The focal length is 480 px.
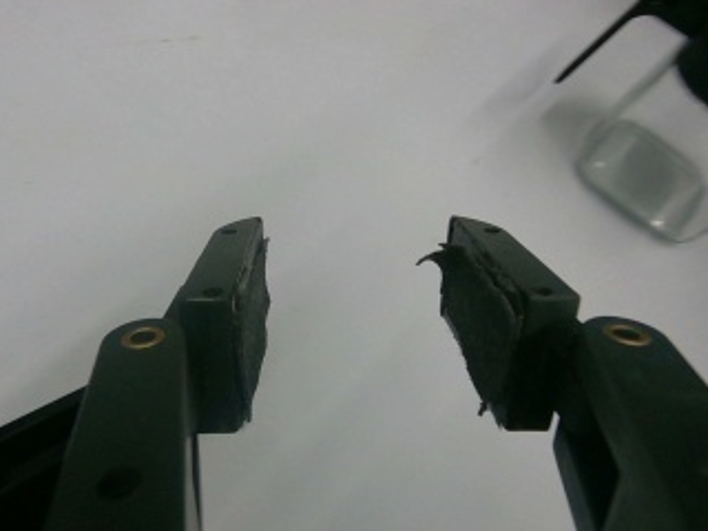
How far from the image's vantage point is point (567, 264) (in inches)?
9.19

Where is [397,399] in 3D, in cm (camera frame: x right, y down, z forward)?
(1.6, 5.0, 18.2)

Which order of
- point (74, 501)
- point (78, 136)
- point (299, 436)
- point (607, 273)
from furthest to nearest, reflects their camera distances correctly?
point (607, 273), point (78, 136), point (299, 436), point (74, 501)

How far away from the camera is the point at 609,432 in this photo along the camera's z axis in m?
0.06

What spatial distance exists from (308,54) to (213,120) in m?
0.07

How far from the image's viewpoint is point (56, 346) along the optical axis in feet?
0.52

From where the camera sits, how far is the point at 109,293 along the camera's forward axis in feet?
0.56

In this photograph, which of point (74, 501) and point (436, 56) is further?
point (436, 56)

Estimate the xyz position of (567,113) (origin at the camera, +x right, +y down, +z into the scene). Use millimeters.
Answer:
(122, -87, 283)

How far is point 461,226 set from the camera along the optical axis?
0.370ft

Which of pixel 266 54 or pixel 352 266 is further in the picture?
pixel 266 54

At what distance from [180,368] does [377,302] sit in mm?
135

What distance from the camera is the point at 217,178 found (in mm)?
204

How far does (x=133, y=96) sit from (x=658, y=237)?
26.9cm

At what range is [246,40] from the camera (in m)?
0.24

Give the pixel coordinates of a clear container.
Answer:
(680, 142)

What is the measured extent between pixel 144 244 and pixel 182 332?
0.398 feet

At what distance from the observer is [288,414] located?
0.17 metres
